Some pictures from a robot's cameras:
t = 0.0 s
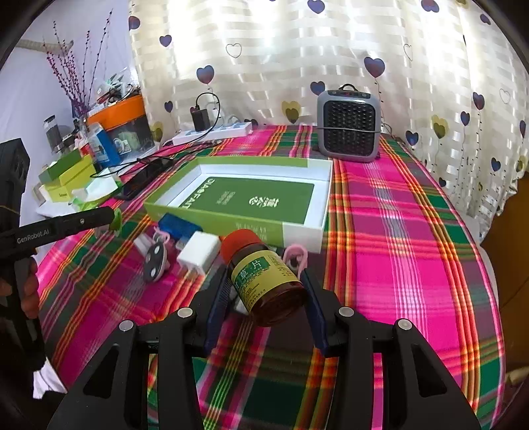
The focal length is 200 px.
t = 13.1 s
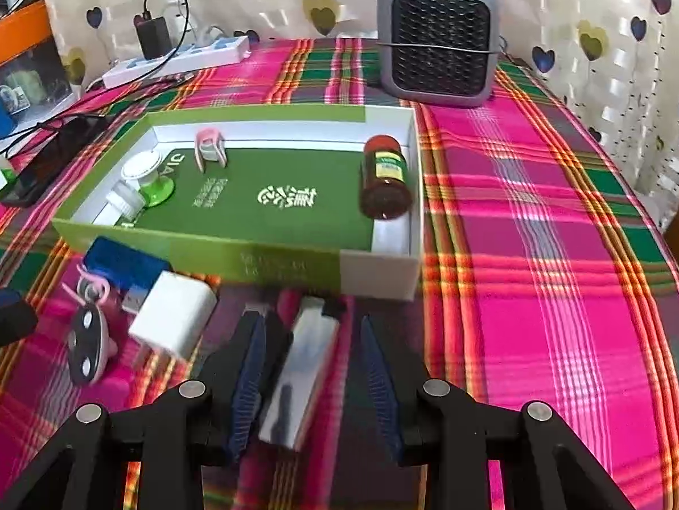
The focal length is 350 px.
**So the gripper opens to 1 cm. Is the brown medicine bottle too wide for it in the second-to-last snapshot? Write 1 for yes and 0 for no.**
1

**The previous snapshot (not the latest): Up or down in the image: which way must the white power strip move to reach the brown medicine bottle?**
down

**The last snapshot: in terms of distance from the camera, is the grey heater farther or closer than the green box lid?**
farther

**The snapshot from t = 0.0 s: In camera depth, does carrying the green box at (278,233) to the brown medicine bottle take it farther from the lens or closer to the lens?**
closer

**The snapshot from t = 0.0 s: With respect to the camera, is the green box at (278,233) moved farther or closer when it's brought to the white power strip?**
farther

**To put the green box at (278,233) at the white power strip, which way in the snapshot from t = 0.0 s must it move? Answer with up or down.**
up

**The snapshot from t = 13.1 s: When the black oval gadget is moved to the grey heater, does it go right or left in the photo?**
right

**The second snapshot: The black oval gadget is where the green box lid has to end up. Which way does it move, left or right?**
left

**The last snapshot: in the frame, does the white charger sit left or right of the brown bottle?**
left

